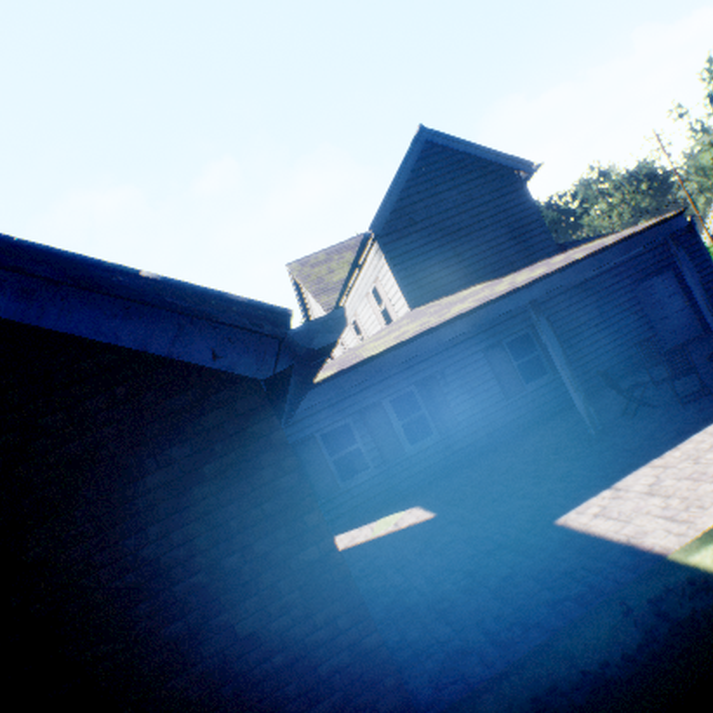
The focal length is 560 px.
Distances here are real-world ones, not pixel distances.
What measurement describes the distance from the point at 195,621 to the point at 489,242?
1521cm

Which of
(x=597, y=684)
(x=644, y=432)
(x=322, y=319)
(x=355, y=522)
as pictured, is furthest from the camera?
(x=355, y=522)

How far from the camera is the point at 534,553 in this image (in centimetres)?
717

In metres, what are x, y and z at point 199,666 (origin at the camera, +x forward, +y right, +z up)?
(2.87, -0.77, -1.54)

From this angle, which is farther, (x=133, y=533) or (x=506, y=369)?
(x=506, y=369)

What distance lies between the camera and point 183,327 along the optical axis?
102 inches

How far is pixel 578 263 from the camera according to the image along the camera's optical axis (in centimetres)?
1118

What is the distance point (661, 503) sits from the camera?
668cm

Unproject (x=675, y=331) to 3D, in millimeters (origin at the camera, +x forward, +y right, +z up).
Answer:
(16700, 10046, 796)

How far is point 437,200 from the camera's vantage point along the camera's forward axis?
648 inches

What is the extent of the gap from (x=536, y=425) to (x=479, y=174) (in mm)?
7781

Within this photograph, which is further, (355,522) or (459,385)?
(459,385)

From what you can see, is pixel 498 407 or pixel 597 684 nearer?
pixel 597 684

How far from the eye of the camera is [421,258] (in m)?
16.1

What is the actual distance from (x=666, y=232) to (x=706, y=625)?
9.69m

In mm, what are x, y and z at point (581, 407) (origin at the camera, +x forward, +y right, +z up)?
(11082, 4632, -1050)

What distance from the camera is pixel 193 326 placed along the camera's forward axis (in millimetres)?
2596

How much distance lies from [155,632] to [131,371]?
131 cm

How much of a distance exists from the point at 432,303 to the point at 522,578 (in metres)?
9.49

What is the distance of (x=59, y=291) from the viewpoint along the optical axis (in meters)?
2.54

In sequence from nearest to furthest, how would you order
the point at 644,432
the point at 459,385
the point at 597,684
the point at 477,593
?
the point at 597,684 → the point at 477,593 → the point at 644,432 → the point at 459,385

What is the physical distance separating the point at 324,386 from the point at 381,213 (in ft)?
23.6

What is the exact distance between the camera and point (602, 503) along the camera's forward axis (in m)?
7.63
